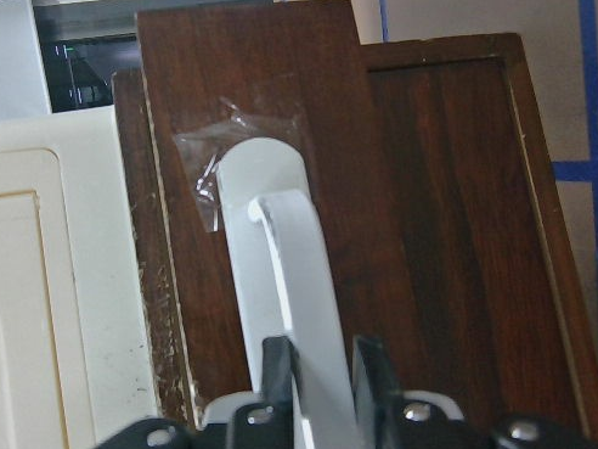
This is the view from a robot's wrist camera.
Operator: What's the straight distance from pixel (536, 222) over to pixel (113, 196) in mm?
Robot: Close to 186 mm.
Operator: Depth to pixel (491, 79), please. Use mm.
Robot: 264 mm, roughly.
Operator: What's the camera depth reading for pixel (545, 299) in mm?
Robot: I'd estimate 255 mm.
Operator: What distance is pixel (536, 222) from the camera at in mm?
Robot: The camera is 258 mm from pixel (536, 222).
